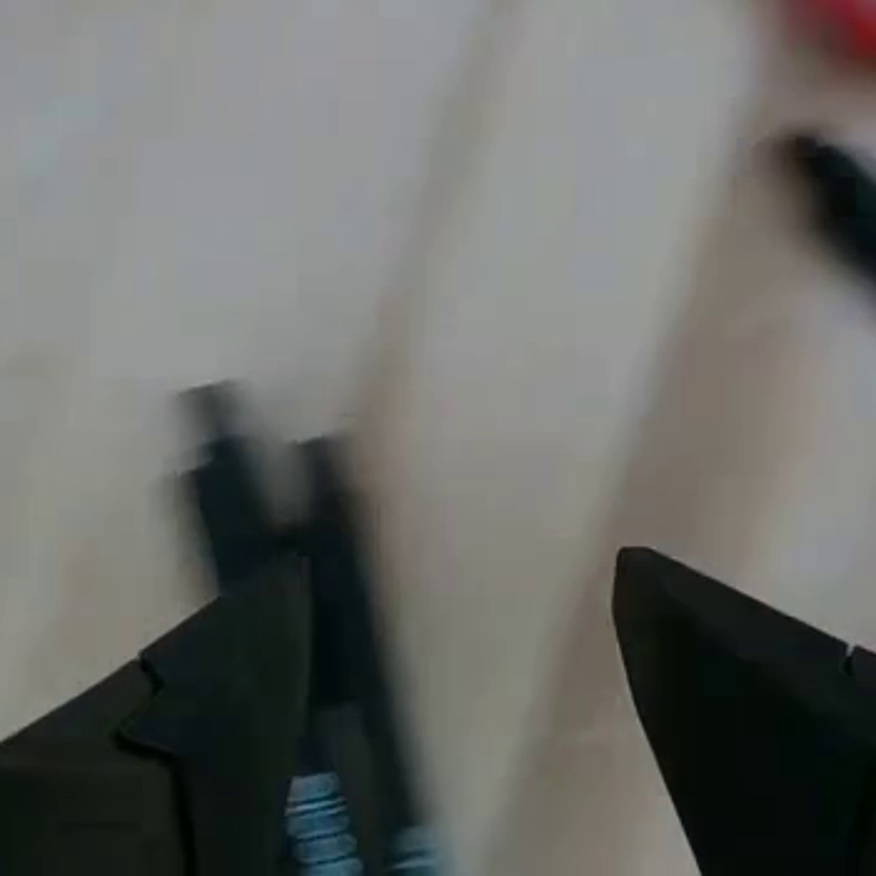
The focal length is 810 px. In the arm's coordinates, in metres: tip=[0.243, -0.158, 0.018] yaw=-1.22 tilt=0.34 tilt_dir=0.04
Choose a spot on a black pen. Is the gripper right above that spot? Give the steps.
Black pen: pixel (867, 225)
Spot straight below the gripper: (428, 545)
Gap right in the image ≈ 0.074 m
Gap up in the image ≈ 0.053 m
Image right, in the arm's axes = (cos(yaw), sin(yaw)) = (cos(-1.22), sin(-1.22)) = (0.344, -0.939)
Image up, in the arm's axes = (-sin(yaw), cos(yaw)) = (0.939, 0.344)
Move = gap right * image right + gap up * image up = 0.074 * (0.344, -0.939) + 0.053 * (0.939, 0.344) = (0.075, -0.051) m
Target = tip + move = (0.243, -0.158) + (0.075, -0.051) = (0.318, -0.209) m
Distance to move = sqrt(0.075^2 + (-0.051)^2) = 0.091 m
Lined up (within 0.02 m)? 0.091 >= 0.02, so no
